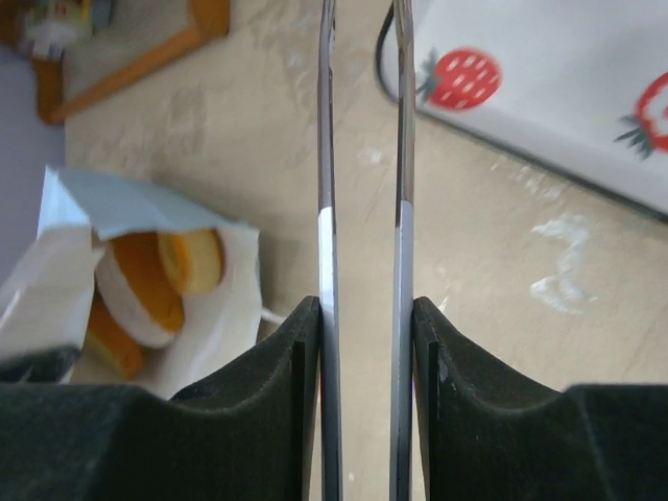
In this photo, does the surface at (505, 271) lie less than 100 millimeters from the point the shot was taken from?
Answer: no
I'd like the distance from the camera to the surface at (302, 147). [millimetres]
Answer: The depth at the surface at (302, 147) is 405 millimeters.
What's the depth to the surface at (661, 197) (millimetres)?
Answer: From where the picture was taken, the surface at (661, 197) is about 219 millimeters away.
